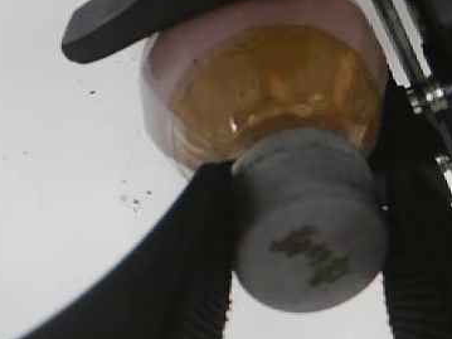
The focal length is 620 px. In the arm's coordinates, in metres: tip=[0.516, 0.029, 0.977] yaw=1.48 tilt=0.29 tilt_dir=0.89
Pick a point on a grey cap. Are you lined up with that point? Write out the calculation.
Grey cap: at (307, 229)
Spot straight below the gripper: (311, 215)
Offset right in the picture: about -0.005 m
Offset up in the picture: about 0.013 m (as if seen from straight overhead; perspective puts the point's pixel below the landing spot)
Picture right, in the arm's axes = (cos(yaw), sin(yaw)) = (cos(1.48), sin(1.48)) = (0.091, 0.996)
Picture up, in the arm's axes = (-sin(yaw), cos(yaw)) = (-0.996, 0.091)
Move = offset right * picture right + offset up * picture up = -0.005 * (0.091, 0.996) + 0.013 * (-0.996, 0.091) = (-0.013, -0.004) m
New position = tip + move = (0.516, 0.029) + (-0.013, -0.004) = (0.503, 0.025) m
Length of the move = sqrt((-0.013)^2 + (-0.004)^2) = 0.014 m
Lined up (within 0.02 m)? 0.014 < 0.02, so yes
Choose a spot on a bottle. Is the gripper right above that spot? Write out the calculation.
Bottle: at (259, 78)
Spot straight below the gripper: (311, 215)
Offset right in the picture: about -0.006 m
Offset up in the picture: about 0.018 m
Picture right, in the arm's axes = (cos(yaw), sin(yaw)) = (cos(1.48), sin(1.48)) = (0.091, 0.996)
Picture up, in the arm's axes = (-sin(yaw), cos(yaw)) = (-0.996, 0.091)
Move = offset right * picture right + offset up * picture up = -0.006 * (0.091, 0.996) + 0.018 * (-0.996, 0.091) = (-0.018, -0.004) m
New position = tip + move = (0.516, 0.029) + (-0.018, -0.004) = (0.498, 0.025) m
Length of the move = sqrt((-0.018)^2 + (-0.004)^2) = 0.018 m
Lined up (within 0.02 m)? 0.018 < 0.02, so yes
